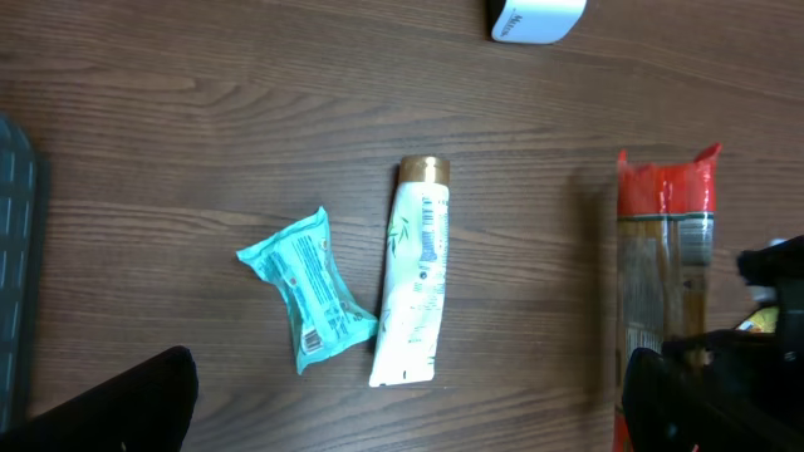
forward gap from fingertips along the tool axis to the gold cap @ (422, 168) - 28.8 cm.
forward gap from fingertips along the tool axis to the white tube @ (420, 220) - 26.1 cm.
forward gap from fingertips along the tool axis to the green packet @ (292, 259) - 23.2 cm.
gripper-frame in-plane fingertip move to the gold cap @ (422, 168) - 1.8 cm to the right / 4.5 cm down.
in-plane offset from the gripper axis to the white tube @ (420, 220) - 1.5 cm to the right / 8.4 cm down.
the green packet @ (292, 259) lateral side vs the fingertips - Left.
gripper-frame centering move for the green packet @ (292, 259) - 9.5 cm to the left / 10.7 cm down.
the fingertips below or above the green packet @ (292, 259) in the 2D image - Below.
